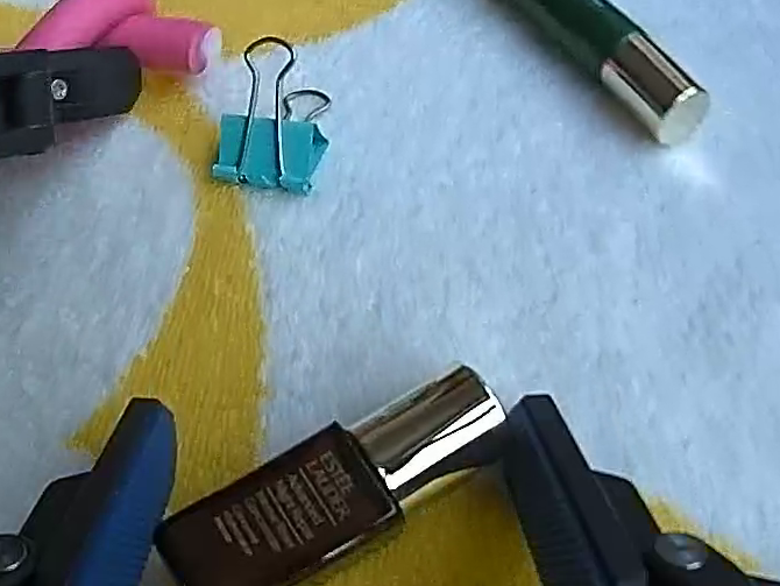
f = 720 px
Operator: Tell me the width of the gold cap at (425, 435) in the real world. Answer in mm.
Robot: My estimate is 16 mm.
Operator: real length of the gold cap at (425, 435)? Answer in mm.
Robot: around 22 mm
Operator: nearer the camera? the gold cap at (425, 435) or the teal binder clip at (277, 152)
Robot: The gold cap is the nearer one.
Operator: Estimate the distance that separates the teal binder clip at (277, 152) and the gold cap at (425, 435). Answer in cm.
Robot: roughly 8.0 cm
